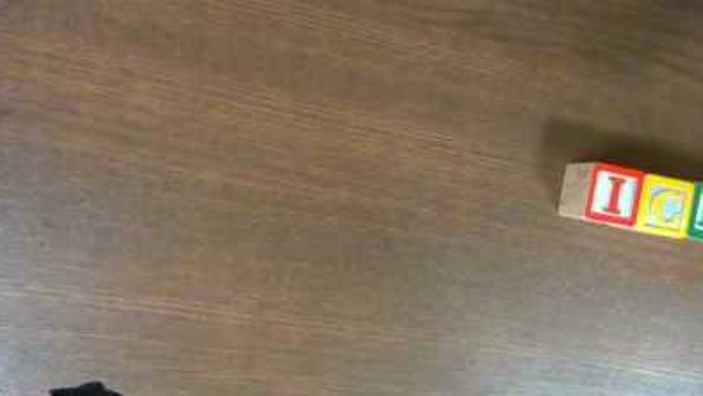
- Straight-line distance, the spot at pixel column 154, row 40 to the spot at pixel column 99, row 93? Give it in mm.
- 37 millimeters
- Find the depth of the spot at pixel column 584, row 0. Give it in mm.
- 311 millimeters
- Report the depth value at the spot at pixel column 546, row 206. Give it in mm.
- 314 millimeters
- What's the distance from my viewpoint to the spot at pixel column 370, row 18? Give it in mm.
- 301 millimeters
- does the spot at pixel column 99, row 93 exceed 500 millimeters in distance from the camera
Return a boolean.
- False
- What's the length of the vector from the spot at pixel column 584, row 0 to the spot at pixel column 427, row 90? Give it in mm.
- 103 millimeters
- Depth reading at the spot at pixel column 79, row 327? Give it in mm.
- 295 millimeters
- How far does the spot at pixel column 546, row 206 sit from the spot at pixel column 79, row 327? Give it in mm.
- 248 millimeters
